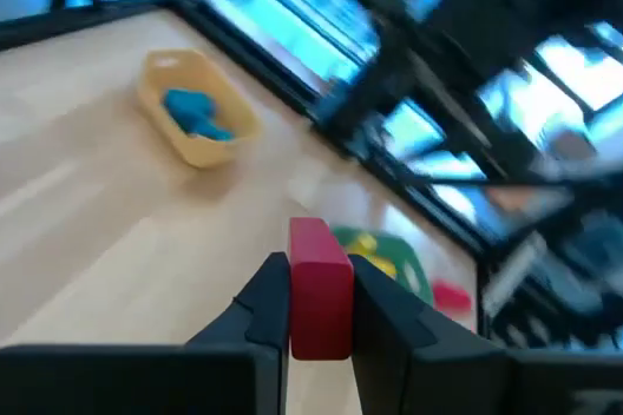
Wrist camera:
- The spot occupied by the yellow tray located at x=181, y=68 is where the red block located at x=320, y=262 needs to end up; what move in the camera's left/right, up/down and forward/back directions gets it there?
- 5.7 inches to the left, 7.6 inches up, 16.1 inches forward
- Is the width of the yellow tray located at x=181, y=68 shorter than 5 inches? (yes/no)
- No
